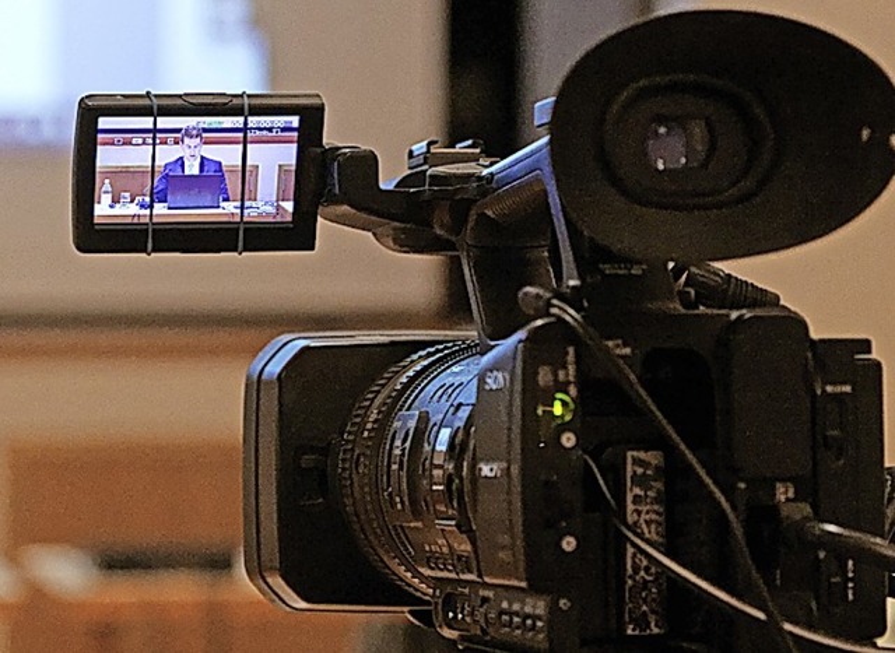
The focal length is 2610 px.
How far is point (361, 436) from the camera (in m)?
1.00
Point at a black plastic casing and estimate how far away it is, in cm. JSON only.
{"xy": [200, 231], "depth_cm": 96.0}
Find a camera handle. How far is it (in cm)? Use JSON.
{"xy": [463, 220], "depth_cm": 95.1}
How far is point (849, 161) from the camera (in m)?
0.82
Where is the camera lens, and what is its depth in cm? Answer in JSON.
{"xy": [414, 467], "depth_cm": 92.0}
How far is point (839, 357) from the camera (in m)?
0.83
